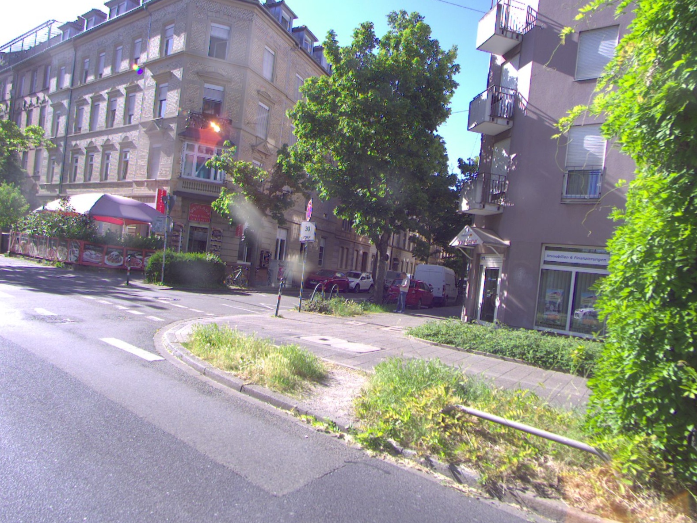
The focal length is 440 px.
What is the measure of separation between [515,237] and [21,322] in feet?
42.4

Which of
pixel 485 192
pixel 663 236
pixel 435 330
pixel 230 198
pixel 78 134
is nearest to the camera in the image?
pixel 663 236

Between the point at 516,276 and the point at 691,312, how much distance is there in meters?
10.9

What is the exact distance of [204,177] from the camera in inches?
1033

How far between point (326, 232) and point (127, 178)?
15366 millimetres

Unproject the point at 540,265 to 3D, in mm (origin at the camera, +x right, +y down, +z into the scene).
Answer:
(5983, 125, 13620)

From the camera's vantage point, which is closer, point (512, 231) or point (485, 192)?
point (512, 231)

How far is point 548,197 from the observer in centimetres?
1362

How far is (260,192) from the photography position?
76.7 ft

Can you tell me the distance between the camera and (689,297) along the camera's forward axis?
347 centimetres

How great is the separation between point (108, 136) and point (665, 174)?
1318 inches

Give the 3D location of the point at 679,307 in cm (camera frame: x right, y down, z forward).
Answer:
(269, 36, 354)

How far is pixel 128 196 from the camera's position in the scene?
1090 inches

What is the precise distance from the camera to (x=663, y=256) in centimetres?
356

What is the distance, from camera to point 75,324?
768cm

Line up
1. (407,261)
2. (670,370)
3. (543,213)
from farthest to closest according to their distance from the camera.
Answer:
(407,261), (543,213), (670,370)

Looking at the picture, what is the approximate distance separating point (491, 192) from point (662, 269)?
12606 mm

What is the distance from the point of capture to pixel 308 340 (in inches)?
327

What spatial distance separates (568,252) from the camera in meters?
13.3

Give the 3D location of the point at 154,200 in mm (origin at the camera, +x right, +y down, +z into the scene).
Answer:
(-11496, -3478, 25958)

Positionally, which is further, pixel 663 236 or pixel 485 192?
pixel 485 192

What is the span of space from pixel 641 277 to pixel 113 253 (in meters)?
20.9

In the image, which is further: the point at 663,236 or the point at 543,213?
the point at 543,213
